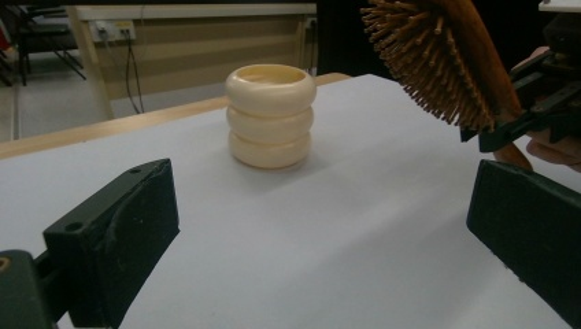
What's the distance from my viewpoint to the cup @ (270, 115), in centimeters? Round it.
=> About 31 cm from the camera.
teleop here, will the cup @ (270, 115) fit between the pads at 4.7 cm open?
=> No.
